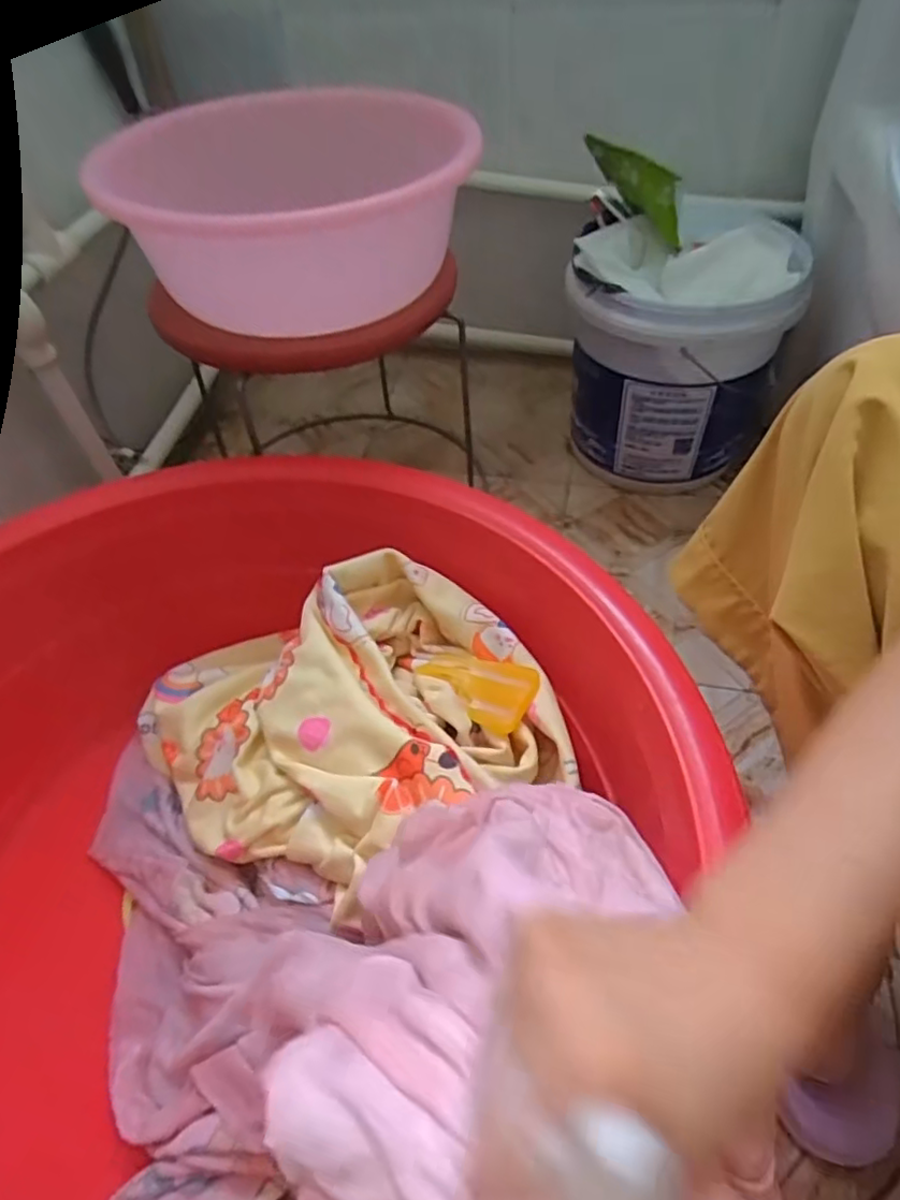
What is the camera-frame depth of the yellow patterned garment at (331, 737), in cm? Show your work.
Edge pixels: (194, 843), (515, 634)
Physical span across the view ~ 32.3 cm
Apparent span = sqrt((515 - 194)**2 + (843 - 634)**2) = 383 px
Focal length ~ 680 px
Distance = focal length * physical span / apparent span = 680 * 32.3 / 383 = 57.3 cm
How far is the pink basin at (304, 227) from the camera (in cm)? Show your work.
Edge pixels: (79, 175), (482, 152)
Physical span across the view ~ 36.1 cm
Apparent span = sqrt((482 - 79)**2 + (175 - 152)**2) = 404 px
Distance = focal length * physical span / apparent span = 680 * 36.1 / 404 = 60.8 cm
